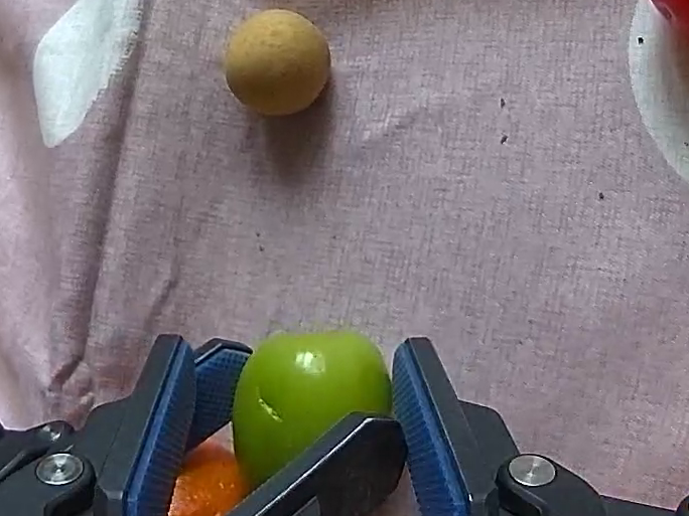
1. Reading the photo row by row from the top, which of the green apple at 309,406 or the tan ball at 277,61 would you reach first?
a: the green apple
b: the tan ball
b: the tan ball
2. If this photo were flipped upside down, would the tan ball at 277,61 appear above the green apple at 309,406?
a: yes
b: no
b: no
